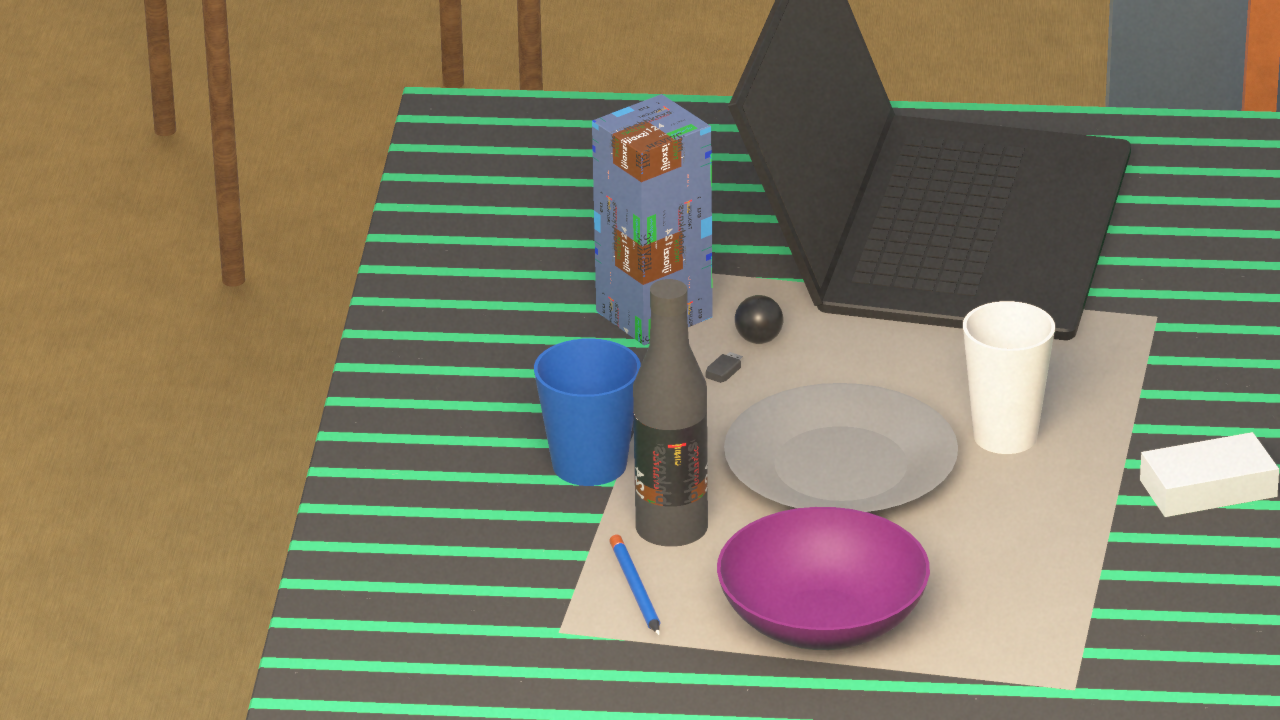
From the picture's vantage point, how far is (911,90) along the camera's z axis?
20.421 ft

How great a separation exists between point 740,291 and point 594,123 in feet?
0.768

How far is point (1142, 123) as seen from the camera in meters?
4.553

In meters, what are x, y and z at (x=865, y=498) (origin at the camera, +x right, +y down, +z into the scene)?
(0.187, 0.115, 4.030)

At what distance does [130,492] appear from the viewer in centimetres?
548.1

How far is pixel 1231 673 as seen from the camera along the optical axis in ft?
12.553

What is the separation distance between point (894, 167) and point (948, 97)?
175.5cm

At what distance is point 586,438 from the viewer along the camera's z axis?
402.5cm

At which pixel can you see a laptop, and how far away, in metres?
(915, 186), 4.436 metres

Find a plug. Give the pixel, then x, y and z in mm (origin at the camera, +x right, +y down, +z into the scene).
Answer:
(724, 367), at (73, 6, 4192)

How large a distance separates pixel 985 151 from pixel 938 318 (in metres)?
0.287

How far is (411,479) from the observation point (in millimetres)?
4072

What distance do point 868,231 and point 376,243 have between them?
0.445 m

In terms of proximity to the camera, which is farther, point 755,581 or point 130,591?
point 130,591

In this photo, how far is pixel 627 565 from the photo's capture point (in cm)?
394.4

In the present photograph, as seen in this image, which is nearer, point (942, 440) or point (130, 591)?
point (942, 440)

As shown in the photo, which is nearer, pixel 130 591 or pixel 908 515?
pixel 908 515

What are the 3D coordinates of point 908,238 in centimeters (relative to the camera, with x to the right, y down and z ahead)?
(24.2, -10.9, 436.2)

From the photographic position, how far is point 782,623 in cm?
380.6
